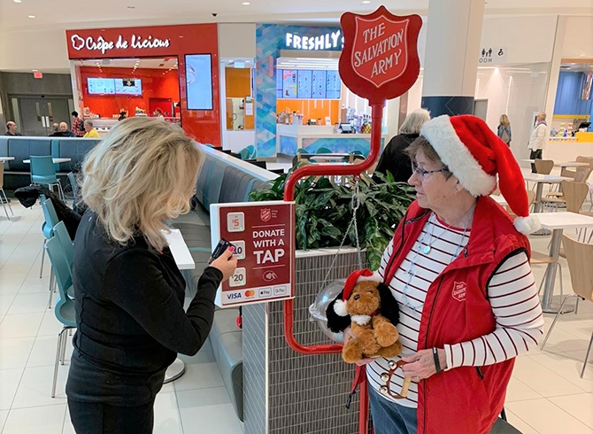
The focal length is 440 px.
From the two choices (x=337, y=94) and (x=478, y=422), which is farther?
(x=337, y=94)

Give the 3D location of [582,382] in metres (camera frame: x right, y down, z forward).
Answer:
(2.04, 1.17, 3.15)

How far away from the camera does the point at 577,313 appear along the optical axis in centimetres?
428

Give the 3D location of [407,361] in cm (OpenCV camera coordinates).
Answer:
(33, 43, 131)

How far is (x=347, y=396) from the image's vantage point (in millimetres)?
2285

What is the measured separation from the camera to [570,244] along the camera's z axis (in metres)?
3.30

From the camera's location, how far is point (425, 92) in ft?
16.2

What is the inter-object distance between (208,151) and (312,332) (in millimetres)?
5404

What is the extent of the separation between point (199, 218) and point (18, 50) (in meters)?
11.9

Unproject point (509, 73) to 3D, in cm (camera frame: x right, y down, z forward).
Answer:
(583, -391, 1211)

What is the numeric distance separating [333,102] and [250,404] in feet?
43.9

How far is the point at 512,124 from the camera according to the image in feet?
40.4

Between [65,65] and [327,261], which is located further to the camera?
[65,65]

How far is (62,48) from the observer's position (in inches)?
525

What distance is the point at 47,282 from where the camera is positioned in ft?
15.4

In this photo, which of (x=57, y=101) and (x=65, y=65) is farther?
(x=57, y=101)

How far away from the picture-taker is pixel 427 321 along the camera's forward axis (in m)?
1.30

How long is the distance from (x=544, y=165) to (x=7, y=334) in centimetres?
891

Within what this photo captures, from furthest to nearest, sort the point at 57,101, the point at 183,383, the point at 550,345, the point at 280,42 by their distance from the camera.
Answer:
the point at 57,101
the point at 280,42
the point at 550,345
the point at 183,383

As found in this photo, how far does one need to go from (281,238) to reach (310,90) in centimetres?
1316

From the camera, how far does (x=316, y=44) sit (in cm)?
1282

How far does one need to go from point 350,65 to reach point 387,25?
0.18 metres

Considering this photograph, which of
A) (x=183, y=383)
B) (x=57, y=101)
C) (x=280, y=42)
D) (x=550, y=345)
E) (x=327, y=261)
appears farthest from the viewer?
(x=57, y=101)
